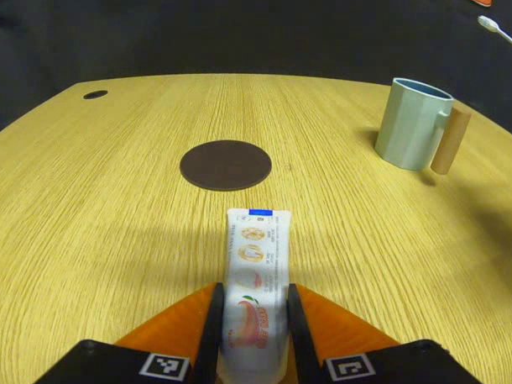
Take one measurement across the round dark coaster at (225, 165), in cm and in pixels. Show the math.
Real span ≈ 9.8 cm
Opposite edges: (180, 165), (271, 165)
Apparent span = 271 - 180 = 91 px
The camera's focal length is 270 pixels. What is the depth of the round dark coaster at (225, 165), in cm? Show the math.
Distance from the camera = focal length × real span / apparent span = 270 × 9.8 / 91 = 29.1 cm
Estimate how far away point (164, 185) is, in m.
0.25
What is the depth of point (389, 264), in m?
0.18
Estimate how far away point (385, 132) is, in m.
0.30
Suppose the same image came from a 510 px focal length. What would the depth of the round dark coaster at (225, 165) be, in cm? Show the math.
Distance from the camera = focal length × real span / apparent span = 510 × 9.8 / 91 = 54.9 cm
